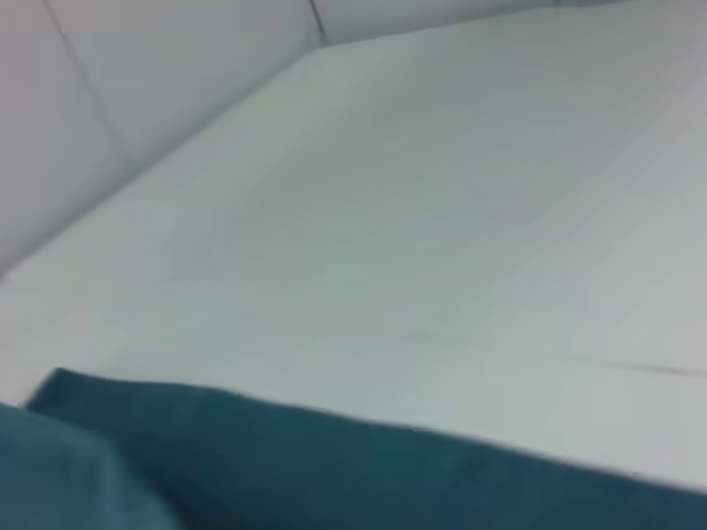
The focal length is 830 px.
Camera-to-spot at [637, 327] range?
45.9 cm
Estimate the distance from the camera to the spot at [279, 323].
59.7 cm
The spot at [279, 323] from the spot at [637, 327], distance?
25.0 cm
Range to the spot at [238, 47]?
113.8 cm
Depth of the spot at [109, 250] from the viewer?
84.4 cm
